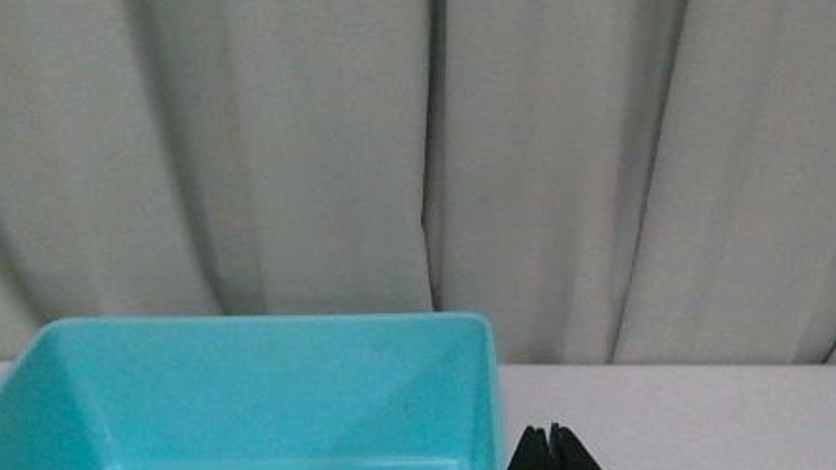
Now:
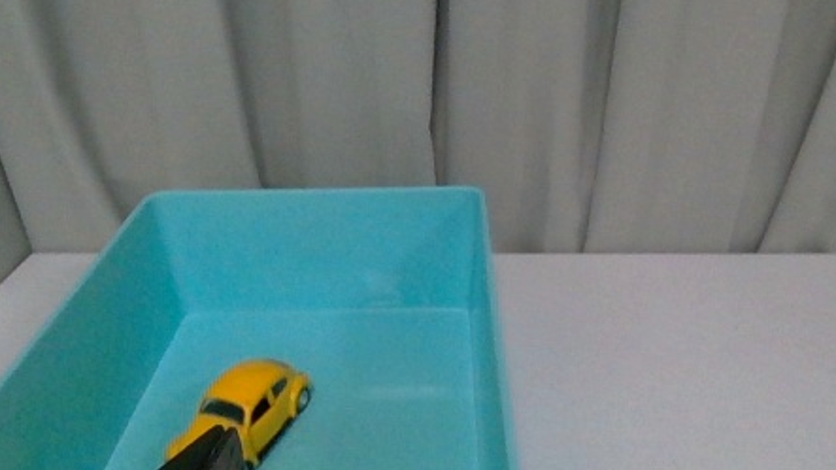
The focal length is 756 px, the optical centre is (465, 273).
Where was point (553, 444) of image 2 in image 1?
out of view
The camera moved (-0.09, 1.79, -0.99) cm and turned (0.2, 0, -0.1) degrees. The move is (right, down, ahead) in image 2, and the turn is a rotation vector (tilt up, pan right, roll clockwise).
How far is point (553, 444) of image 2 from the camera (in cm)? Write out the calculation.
In image 1: out of view, so can't triangulate
Estimated depth ≈ 45.8 cm
